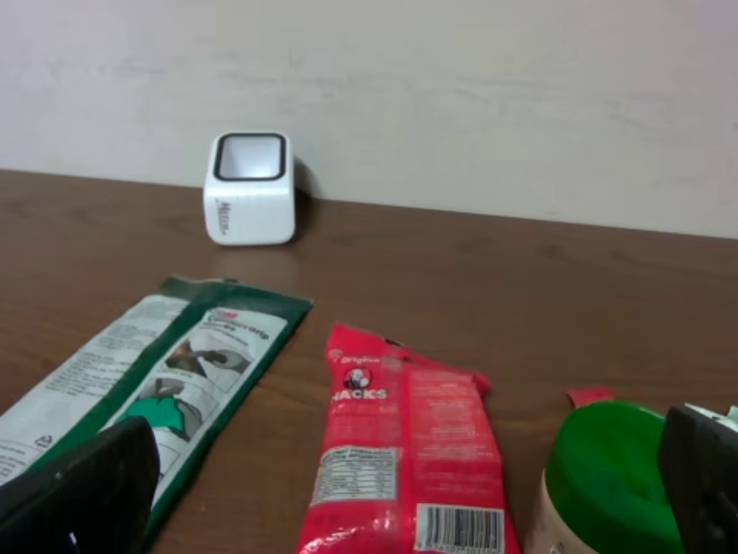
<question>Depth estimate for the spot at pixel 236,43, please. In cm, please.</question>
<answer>55.5 cm.</answer>
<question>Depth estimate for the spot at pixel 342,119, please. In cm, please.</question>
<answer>57.9 cm.</answer>
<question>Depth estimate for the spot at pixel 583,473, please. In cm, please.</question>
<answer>17.0 cm.</answer>
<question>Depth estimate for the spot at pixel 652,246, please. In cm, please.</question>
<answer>54.5 cm.</answer>
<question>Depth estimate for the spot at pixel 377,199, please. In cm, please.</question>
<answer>62.6 cm.</answer>
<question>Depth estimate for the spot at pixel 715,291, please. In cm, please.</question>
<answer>46.5 cm.</answer>
